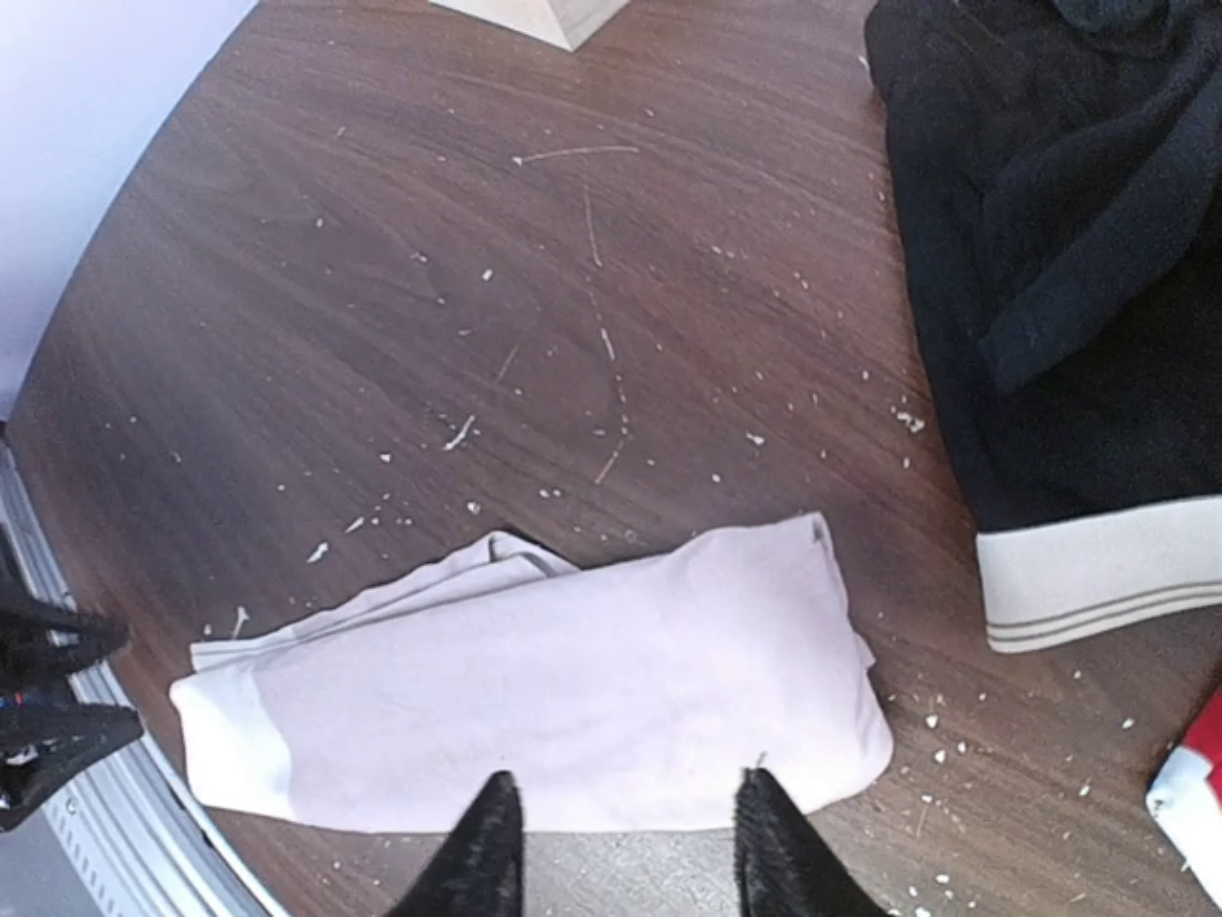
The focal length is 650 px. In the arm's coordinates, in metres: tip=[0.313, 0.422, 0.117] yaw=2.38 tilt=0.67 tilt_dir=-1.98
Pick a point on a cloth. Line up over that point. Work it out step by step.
Cloth: pixel (625, 686)
Where the gripper would land: (716, 702)
Offset right in the picture ≈ -0.029 m
Offset up in the picture ≈ 0.004 m
Picture right, in the arm's axes = (cos(yaw), sin(yaw)) = (cos(2.38), sin(2.38)) = (-0.724, 0.690)
Picture up, in the arm's axes = (-sin(yaw), cos(yaw)) = (-0.690, -0.724)
Move = offset right × picture right + offset up × picture up = -0.029 × (-0.724, 0.690) + 0.004 × (-0.690, -0.724) = (0.018, -0.023) m
Target = tip + move = (0.313, 0.422) + (0.018, -0.023) = (0.331, 0.399) m
Length of the move = √(0.018² + (-0.023)²) = 0.029 m
Lined up before the move (within 0.02 m)? 0.029 ≥ 0.02, so no
